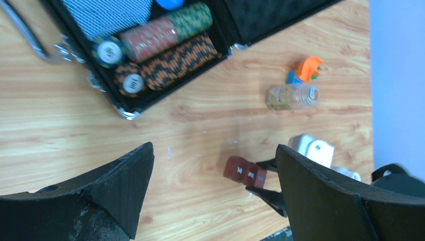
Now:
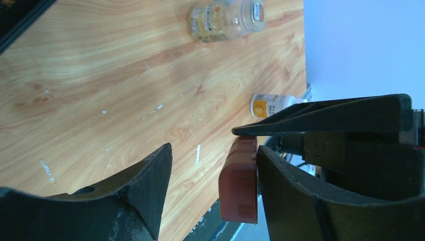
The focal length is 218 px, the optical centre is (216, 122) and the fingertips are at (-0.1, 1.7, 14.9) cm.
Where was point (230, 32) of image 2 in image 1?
[294, 105]
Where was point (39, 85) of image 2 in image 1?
[182, 107]
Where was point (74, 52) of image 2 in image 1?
[202, 97]
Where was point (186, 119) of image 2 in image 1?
[250, 157]
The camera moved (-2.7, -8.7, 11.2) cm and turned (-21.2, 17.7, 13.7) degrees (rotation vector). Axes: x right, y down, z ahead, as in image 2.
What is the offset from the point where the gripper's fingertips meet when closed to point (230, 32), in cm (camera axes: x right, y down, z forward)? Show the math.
Same point in image 1: (294, 105)
Lens distortion: small
Corrected for the turn = (294, 105) rotated by (21.2, -17.7, -13.7) degrees = (211, 9)
Disparity in y = 9 − 32 = -23 px
Pixels from centre = 9 − 122 = -113 px
Depth = (focal length × move down − pixels from centre × move ahead) ÷ disparity = (218 × (-8.7) − (-113) × 11.2) ÷ (-23) = (-1896.6 − (-1265.6)) ÷ (-23) = -631 ÷ (-23) = 27.4 cm
Right of the camera = (x − centre x) × depth ÷ focal length = (230 − 216) × 27.4 ÷ 218 = 1.8 cm
Down from the camera = (y − centre y) × depth ÷ focal length = (32 − 122) × 27.4 ÷ 218 = -11.3 cm
From the fingertips = (right, down, depth) − fingertips = (1.8, -11.3, 27.4) − (-0.1, 1.7, 14.9) = (1.9, -13.0, 12.5) cm
Between the fingers? no
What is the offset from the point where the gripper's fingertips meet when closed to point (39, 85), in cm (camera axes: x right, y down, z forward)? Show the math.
Same point in image 1: (182, 107)
Lens distortion: small
Corrected for the turn = (182, 107) rotated by (21.2, -17.7, -13.7) degrees = (85, 33)
Disparity in y = 33 − 85 = -52 px
Pixels from centre = 33 − 122 = -89 px
Depth = (focal length × move down − pixels from centre × move ahead) ÷ disparity = (218 × (-8.7) − (-89) × 11.2) ÷ (-52) = (-1896.6 − (-996.8)) ÷ (-52) = -899.8 ÷ (-52) = 17.3 cm
Right of the camera ≈ -14.2 cm
Down from the camera ≈ -3.0 cm
From the fingertips = (right, down, depth) − fingertips = (-14.2, -3.0, 17.3) − (-0.1, 1.7, 14.9) = (-14.1, -4.7, 2.4) cm
Between the fingers? no
